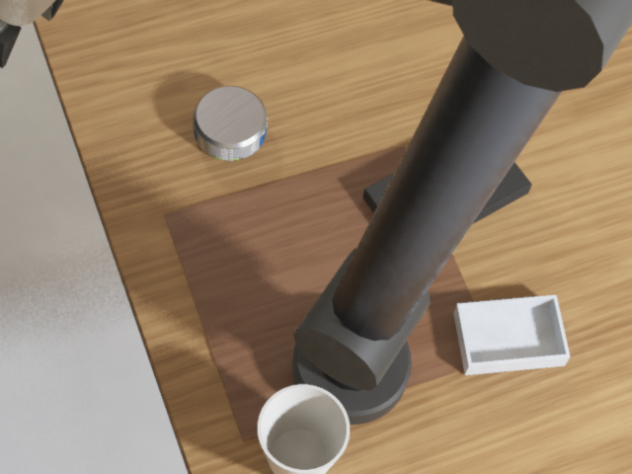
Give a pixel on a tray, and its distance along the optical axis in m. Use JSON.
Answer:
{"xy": [511, 335], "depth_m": 1.462}

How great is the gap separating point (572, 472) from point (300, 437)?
0.939 feet

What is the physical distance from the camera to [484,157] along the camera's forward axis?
90.7 centimetres

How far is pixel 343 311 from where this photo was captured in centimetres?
124.1

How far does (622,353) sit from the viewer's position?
1.467 metres

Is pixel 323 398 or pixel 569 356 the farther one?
pixel 569 356

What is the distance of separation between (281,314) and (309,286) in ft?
0.149

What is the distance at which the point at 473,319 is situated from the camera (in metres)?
1.468

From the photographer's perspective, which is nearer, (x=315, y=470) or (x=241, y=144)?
(x=315, y=470)

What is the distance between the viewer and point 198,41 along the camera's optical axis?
5.300ft

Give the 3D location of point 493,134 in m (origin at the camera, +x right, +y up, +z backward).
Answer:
(0.116, 0.067, -0.878)

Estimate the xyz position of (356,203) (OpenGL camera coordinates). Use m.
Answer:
(0.047, 0.038, -1.527)

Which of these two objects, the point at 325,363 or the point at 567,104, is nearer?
the point at 325,363

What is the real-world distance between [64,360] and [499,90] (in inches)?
61.53

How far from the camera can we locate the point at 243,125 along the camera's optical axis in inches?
60.06

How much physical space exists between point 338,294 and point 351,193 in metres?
0.305

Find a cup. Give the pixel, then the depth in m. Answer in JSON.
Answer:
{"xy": [302, 430], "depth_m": 1.400}

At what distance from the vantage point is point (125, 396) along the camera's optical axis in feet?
7.367

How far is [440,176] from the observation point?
3.112ft
